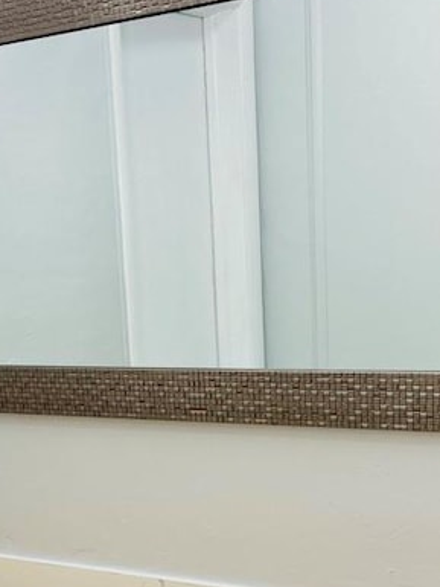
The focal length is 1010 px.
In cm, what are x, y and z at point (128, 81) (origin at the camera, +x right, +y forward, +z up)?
(-13, 152, 30)

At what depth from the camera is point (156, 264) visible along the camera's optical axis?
1.53 meters

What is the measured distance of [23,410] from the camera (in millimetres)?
1618

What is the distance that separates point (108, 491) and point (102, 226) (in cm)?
42

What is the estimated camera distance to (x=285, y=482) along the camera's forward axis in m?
1.45

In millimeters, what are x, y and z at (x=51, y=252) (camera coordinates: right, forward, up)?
(-267, 1602, 64)

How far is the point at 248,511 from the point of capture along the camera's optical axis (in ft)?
4.86

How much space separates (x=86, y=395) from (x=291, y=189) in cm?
45

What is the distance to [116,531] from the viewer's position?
62.4 inches

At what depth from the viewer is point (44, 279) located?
5.26 ft

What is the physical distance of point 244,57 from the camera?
4.69ft

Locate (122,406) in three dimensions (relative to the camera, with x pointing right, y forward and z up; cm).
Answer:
(-15, 154, -17)

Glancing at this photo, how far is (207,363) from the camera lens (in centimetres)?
148

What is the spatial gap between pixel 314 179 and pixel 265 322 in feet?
0.67

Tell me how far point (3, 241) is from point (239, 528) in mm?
590

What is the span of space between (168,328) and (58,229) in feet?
0.81

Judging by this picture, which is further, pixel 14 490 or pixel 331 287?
pixel 14 490

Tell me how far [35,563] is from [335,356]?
25.6 inches

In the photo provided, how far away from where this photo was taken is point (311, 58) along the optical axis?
139cm
